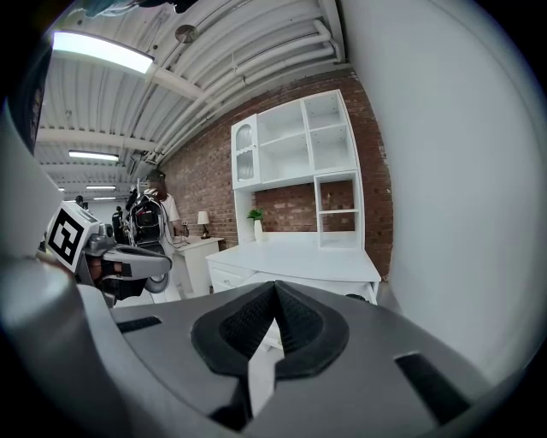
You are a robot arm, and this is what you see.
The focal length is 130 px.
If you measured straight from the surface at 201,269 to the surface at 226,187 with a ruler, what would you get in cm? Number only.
106

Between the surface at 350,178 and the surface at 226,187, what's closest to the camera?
surface at 350,178

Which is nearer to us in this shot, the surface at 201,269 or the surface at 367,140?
surface at 367,140

